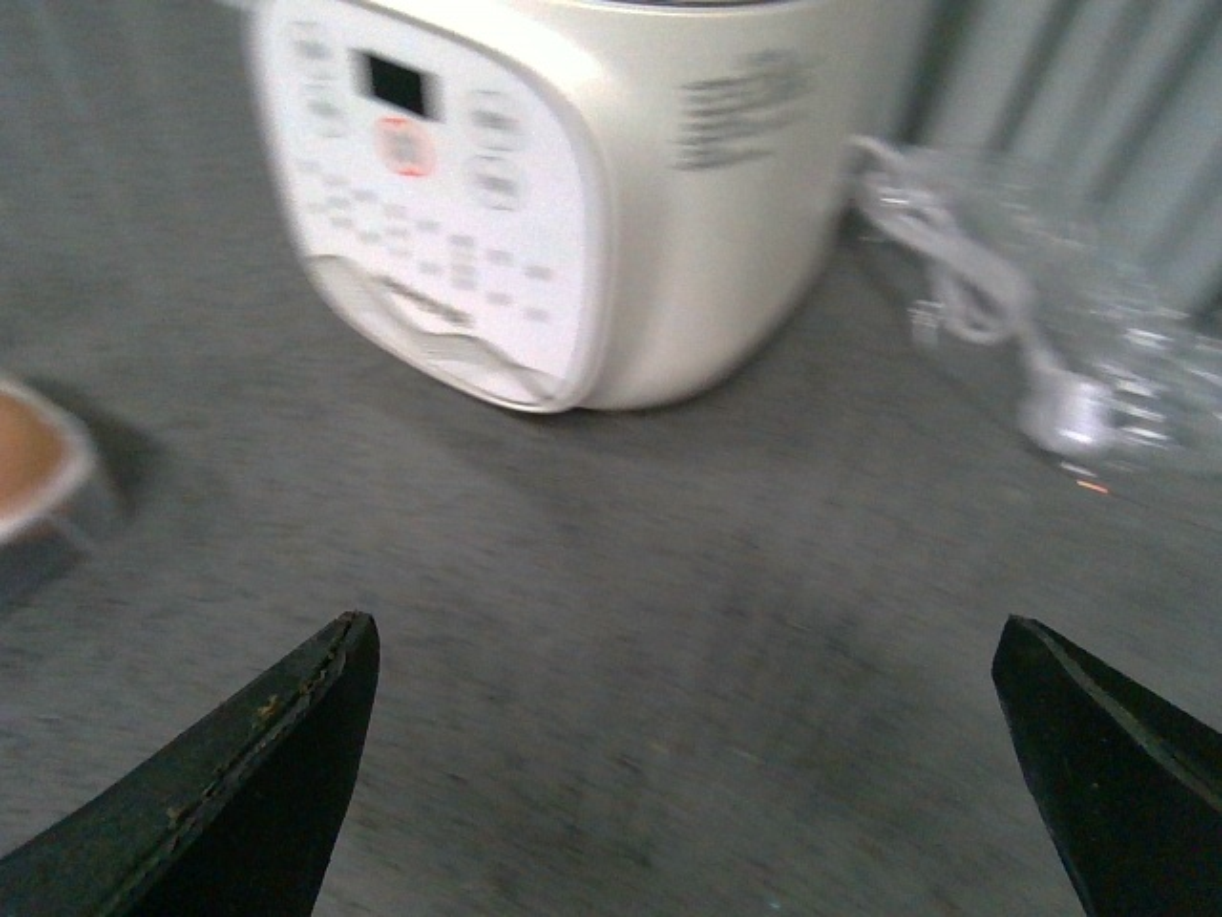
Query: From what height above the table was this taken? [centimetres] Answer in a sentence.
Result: The lens's height over the table is 22.9 cm.
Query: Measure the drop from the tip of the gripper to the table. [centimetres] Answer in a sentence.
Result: The fingertips are 14.1 cm off the table.
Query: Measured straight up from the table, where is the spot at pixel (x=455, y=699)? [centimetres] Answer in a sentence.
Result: Measured up from the table, the spot at pixel (x=455, y=699) is at 0.0 cm.
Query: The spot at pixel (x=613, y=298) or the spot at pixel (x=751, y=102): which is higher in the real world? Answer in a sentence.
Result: Of the spot at pixel (x=613, y=298) and the spot at pixel (x=751, y=102), the spot at pixel (x=751, y=102) is higher.
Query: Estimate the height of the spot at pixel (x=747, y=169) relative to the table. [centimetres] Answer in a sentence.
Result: The spot at pixel (x=747, y=169) is 12.0 cm above the table.
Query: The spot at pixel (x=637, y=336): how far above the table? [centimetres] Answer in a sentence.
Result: Measured up from the table, the spot at pixel (x=637, y=336) is at 6.5 cm.
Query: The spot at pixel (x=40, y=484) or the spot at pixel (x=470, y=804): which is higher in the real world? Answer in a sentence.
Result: Of the spot at pixel (x=40, y=484) and the spot at pixel (x=470, y=804), the spot at pixel (x=40, y=484) is higher.
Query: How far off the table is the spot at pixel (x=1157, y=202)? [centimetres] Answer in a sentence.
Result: The spot at pixel (x=1157, y=202) is 5.6 cm above the table.
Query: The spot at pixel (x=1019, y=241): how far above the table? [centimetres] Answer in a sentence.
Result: The spot at pixel (x=1019, y=241) is 4.1 cm above the table.
